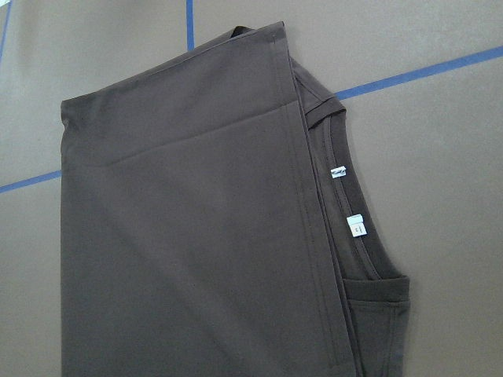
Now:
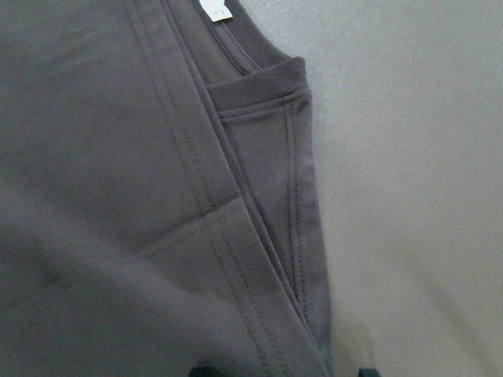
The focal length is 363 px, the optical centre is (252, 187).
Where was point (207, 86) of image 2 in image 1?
[344, 281]
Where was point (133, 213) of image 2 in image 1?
[291, 351]
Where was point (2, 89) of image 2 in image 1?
[231, 253]
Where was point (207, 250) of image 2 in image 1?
out of view
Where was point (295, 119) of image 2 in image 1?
[395, 319]
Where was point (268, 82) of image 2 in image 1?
[382, 289]
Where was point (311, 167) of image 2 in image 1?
[401, 355]
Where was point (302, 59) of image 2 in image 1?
[408, 279]
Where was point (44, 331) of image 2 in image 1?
out of view
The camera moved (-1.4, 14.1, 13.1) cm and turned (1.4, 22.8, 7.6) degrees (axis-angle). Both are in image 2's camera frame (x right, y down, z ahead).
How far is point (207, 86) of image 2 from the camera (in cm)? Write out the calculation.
In image 1: (344, 281)
Lens distortion: small
Corrected for the turn = (344, 281) rotated by (-1.4, -22.8, -7.6) degrees = (210, 285)
Disparity in y = 285 - 86 = 199 px
Pixels from centre = 285 - 187 = 98 px
Depth = (focal length · move down - pixels from centre · move ahead) / disparity = (363 · 14.1 - 98 · 13.1) / 199 = (5118.3 - 1283.8) / 199 = 3834.5 / 199 = 19.3 cm
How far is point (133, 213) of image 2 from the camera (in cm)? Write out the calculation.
In image 1: (291, 351)
Lens distortion: small
Corrected for the turn = (291, 351) rotated by (-1.4, -22.8, -7.6) degrees = (167, 369)
Disparity in y = 369 - 213 = 156 px
Pixels from centre = 369 - 187 = 182 px
Depth = (focal length · move down - pixels from centre · move ahead) / disparity = (363 · 14.1 - 182 · 13.1) / 156 = (5118.3 - 2384.2) / 156 = 2734.1 / 156 = 17.5 cm
